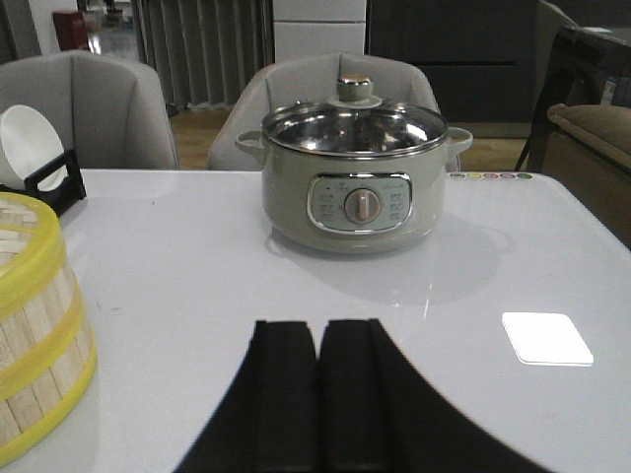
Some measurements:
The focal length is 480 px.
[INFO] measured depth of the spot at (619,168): 123.5 cm
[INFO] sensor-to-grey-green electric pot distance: 52.8 cm
